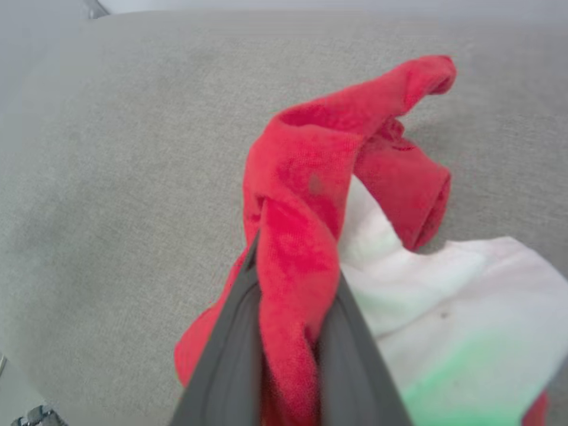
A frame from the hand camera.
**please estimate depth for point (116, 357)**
23.7 cm or so.

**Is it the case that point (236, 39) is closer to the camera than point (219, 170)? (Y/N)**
N

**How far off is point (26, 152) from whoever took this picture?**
37.3 cm.

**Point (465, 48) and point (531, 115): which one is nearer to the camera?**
Point (531, 115) is closer to the camera.

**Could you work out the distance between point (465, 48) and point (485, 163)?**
About 13.1 cm apart.

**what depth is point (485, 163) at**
Close to 20.6 cm.

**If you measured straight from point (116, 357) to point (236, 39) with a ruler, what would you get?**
approx 36.2 cm

